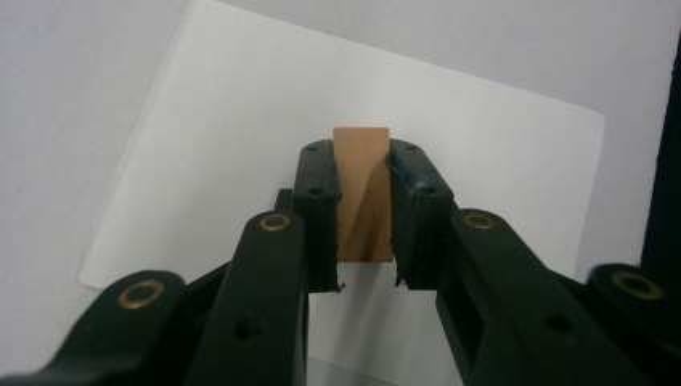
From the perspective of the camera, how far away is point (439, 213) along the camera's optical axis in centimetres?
8.1

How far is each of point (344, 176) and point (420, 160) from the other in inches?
0.85

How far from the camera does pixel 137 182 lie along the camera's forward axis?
11.4cm

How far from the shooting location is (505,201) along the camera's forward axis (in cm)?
11.4

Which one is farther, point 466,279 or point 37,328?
point 37,328

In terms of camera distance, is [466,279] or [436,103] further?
[436,103]

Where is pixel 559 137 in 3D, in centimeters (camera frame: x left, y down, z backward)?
(-7.4, -1.9, -11.7)

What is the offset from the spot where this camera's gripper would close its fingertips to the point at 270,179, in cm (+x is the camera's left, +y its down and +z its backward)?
(2.8, 0.0, -0.7)

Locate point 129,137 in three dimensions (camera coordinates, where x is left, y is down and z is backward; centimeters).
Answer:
(7.1, -1.9, -11.7)

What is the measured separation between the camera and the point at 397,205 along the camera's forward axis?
0.307 feet

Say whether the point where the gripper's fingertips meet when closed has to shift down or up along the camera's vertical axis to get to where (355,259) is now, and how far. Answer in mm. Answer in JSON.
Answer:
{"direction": "down", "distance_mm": 24}

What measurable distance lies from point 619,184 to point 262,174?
0.387 ft

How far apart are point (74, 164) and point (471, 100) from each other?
135 millimetres

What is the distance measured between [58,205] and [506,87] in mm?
155

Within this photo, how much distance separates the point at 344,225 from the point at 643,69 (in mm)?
118

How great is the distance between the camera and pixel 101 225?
112 millimetres

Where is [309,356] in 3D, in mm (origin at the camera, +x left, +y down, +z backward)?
(10, 50, -107)

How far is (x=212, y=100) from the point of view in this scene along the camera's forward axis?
11.8 cm

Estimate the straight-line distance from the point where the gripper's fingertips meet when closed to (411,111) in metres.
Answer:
0.032

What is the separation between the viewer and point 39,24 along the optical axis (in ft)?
0.402

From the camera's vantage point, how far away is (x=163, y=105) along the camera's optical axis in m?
0.118

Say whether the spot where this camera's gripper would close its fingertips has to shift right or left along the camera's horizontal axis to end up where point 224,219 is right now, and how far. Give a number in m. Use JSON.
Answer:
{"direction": "left", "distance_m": 0.042}

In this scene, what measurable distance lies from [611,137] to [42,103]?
194mm

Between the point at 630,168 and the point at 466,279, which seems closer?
the point at 466,279

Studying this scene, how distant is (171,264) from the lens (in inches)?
4.34
